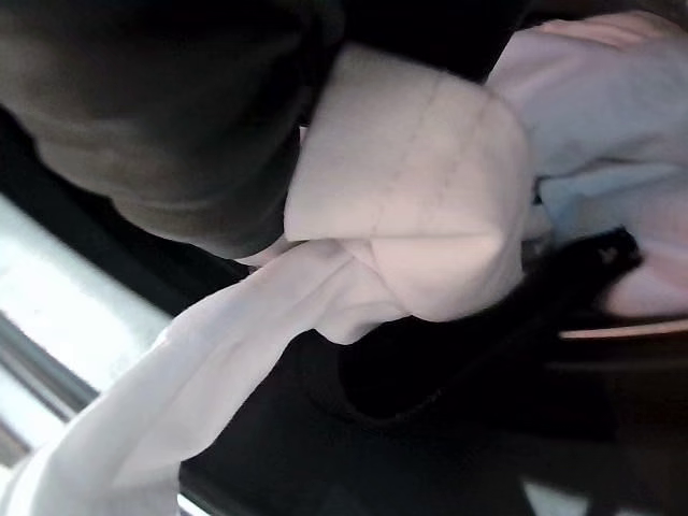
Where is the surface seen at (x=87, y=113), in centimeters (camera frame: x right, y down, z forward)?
(-3.5, -2.3, 5.0)

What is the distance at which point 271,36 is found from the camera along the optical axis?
0.167 feet

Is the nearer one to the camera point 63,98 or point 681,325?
point 63,98

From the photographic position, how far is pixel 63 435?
0.090m

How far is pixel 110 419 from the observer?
0.092 metres

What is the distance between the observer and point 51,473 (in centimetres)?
8.4

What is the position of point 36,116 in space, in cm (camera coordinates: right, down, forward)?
(-4.4, -2.4, 5.1)

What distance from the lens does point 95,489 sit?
90 mm

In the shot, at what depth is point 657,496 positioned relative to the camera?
0.394 ft

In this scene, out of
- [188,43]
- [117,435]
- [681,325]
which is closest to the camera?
[188,43]

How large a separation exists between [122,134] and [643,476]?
0.192 meters

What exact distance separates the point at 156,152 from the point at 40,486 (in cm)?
8.8

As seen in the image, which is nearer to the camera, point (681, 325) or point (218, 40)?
point (218, 40)

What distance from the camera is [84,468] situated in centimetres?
8.8

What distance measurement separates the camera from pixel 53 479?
0.084 metres
